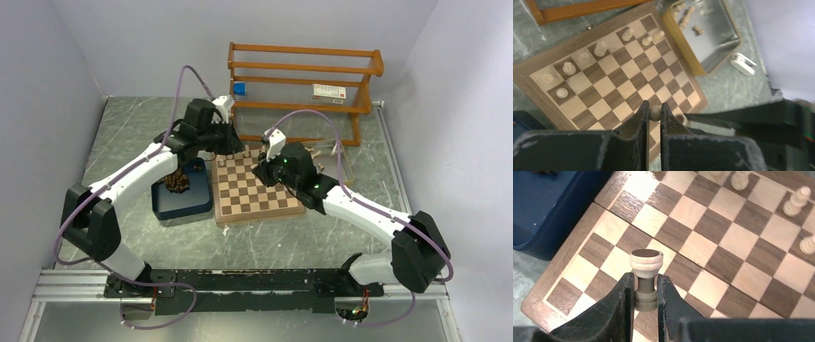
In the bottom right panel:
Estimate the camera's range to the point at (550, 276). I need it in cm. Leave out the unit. 29.7
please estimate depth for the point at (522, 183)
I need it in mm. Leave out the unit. 357
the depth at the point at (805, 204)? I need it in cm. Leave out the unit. 25.8
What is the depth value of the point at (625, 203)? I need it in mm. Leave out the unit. 306
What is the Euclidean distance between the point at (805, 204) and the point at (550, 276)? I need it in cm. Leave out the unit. 27.1
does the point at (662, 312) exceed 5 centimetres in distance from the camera Yes.
